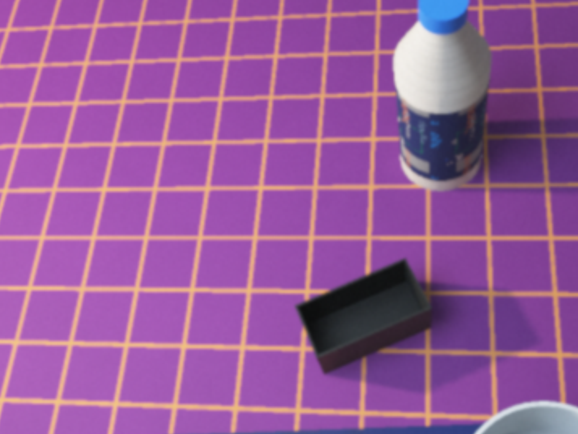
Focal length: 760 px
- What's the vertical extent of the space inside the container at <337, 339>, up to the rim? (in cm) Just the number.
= 3.8
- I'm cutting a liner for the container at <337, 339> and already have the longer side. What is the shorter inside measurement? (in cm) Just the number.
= 3.8
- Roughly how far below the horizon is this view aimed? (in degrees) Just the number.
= 61
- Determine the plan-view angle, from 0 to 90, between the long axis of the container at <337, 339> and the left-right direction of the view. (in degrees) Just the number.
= 21
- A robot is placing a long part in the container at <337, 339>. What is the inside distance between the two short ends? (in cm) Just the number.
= 8.2
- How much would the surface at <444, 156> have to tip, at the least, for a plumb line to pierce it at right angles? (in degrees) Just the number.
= 90
